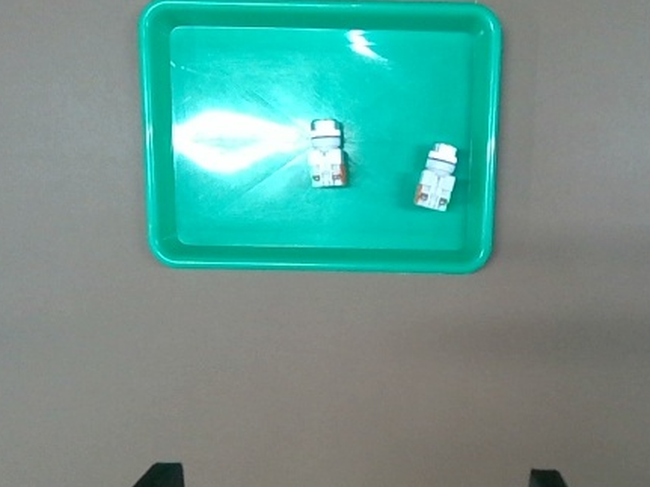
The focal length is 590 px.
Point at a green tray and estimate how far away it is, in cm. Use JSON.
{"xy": [240, 73], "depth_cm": 56.7}
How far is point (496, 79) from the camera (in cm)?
54.8
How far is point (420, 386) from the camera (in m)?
0.624
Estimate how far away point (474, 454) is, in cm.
63.8
